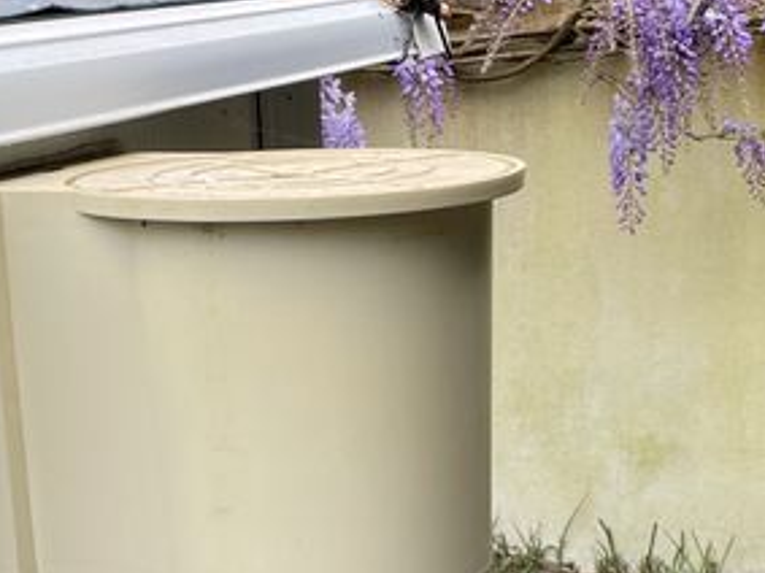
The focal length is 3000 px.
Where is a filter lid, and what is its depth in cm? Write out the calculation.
Location: (287, 182)
Endpoints: (44, 182), (520, 177)
Span in the image = sqrt((520 - 44)^2 + (182 - 177)^2) = 476 px
Real span ≈ 21.2 cm
Distance from the camera = focal length * real span / span in the image = 3000 * 21.2 / 476 = 133.6 cm
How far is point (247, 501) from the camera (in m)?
1.33
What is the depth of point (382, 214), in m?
1.30
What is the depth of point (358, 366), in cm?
131.9
